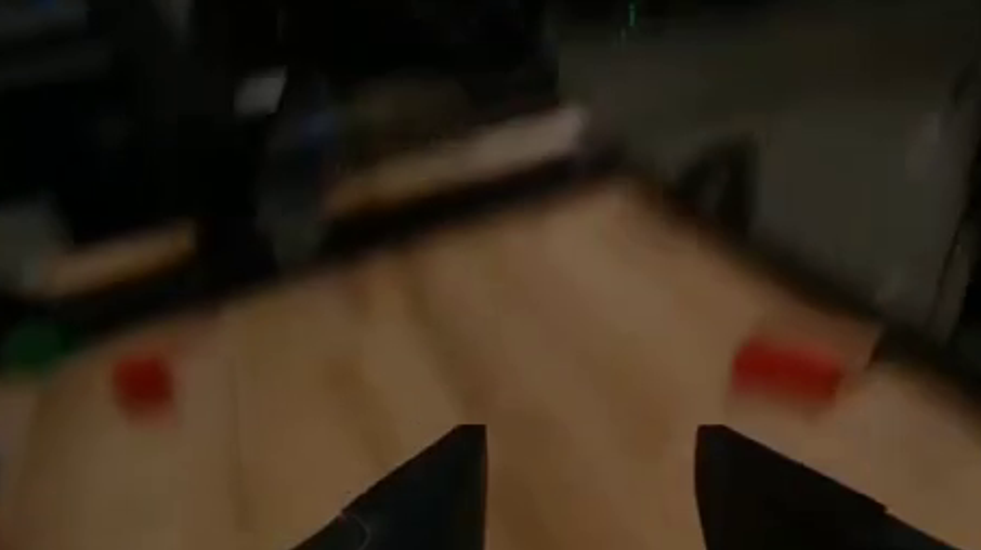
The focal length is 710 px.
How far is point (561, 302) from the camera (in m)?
0.548
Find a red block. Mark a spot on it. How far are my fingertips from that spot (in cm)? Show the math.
Where the fingertips would meet: pixel (598, 452), depth ≈ 10.9 cm
Red block: pixel (776, 369), depth ≈ 43.4 cm
Forward = object depth - fingertip depth = 43.4 - 10.9 = 32.5 cm
Right of the fingertips ≈ 14.1 cm
Down from the fingertips ≈ 0.4 cm
Straight-line distance = √(forward² + right² + down²) = √(32.5² + 14.1² + 0.4²) = 35.4 cm
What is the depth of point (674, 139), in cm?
306.5
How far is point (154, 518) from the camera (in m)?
0.407
